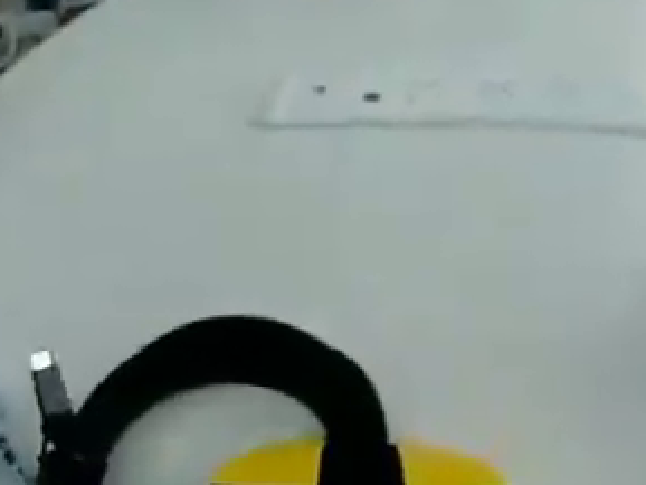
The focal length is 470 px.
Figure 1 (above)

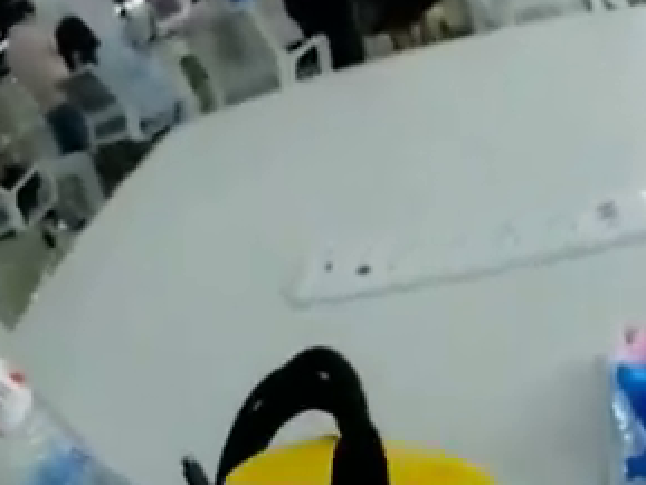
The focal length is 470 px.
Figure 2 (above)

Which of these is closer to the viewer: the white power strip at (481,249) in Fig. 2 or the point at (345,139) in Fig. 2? The white power strip at (481,249) in Fig. 2
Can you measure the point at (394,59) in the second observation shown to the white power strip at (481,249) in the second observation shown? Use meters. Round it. ~0.58 meters
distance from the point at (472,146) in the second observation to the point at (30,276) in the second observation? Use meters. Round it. ~2.77 meters
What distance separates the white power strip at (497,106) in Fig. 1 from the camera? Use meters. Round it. ~0.23 meters
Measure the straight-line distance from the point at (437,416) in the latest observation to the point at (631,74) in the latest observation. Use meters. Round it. ~0.49 meters
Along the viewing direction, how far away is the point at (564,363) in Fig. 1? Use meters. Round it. ~0.13 meters
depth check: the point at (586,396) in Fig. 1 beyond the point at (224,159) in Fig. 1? No
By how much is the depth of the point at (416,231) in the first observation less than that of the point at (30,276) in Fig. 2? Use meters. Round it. 2.26 meters
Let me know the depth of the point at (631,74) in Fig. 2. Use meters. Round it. ~0.46 meters
